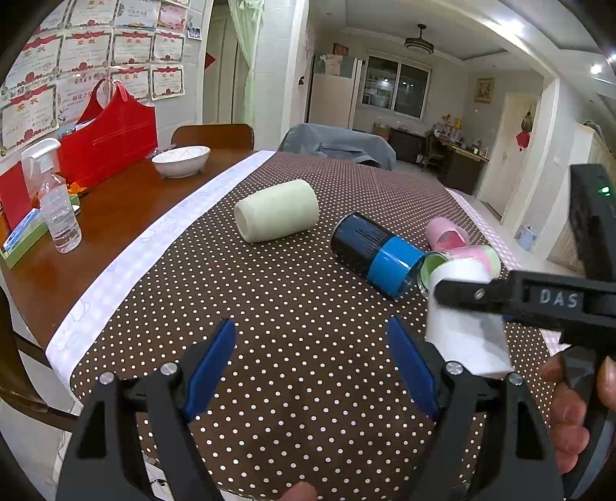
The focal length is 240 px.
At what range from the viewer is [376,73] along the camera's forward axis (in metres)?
3.530

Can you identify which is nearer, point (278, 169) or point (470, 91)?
point (278, 169)

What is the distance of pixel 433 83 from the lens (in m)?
3.334

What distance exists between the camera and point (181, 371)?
68 mm

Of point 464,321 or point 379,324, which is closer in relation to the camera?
point 464,321

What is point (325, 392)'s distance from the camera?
0.174 metres

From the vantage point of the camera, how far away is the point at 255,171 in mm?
572

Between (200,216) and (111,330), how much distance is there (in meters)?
0.246

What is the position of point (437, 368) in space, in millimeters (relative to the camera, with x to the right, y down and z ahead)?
(47, 40, 71)

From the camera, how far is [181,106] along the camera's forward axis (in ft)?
3.371

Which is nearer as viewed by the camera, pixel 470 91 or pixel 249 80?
pixel 249 80

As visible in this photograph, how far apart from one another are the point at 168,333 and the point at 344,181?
0.516 meters

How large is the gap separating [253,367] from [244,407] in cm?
3.9

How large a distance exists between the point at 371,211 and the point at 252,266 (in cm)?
27.8

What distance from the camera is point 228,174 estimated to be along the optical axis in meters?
0.535

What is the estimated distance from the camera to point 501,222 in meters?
2.507

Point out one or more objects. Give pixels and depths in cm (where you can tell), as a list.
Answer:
- black-and-blue cup (375, 253): 25.8 cm
- pale green cup (277, 215): 30.5 cm
- bowl (181, 160)
- small pink cup (446, 236): 32.3 cm
- tablecloth (268, 308): 24.3 cm

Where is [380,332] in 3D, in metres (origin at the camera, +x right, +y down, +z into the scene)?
(0.075, 0.077, 0.234)
